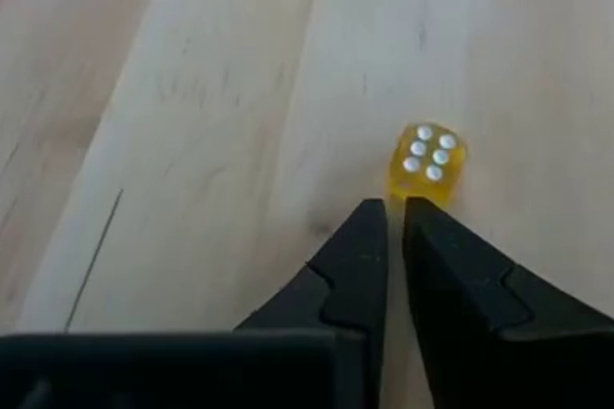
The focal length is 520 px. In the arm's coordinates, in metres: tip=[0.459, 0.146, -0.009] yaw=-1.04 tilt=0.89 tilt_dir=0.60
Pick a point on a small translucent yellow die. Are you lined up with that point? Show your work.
Small translucent yellow die: at (427, 160)
Going straight down, the gripper lands at: (405, 228)
Gap right in the picture: about 0.005 m
Gap up in the picture: about 0.012 m
Picture right, in the arm's axes = (cos(yaw), sin(yaw)) = (cos(-1.04), sin(-1.04)) = (0.506, -0.862)
Picture up, in the arm's axes = (-sin(yaw), cos(yaw)) = (0.862, 0.506)
Move = gap right * picture right + gap up * picture up = 0.005 * (0.506, -0.862) + 0.012 * (0.862, 0.506) = (0.013, 0.002) m
Goal = tip + move = (0.459, 0.146) + (0.013, 0.002) = (0.472, 0.148) m
Length of the move = sqrt(0.013^2 + 0.002^2) = 0.013 m
Lined up (within 0.02 m)? 0.013 < 0.02, so yes
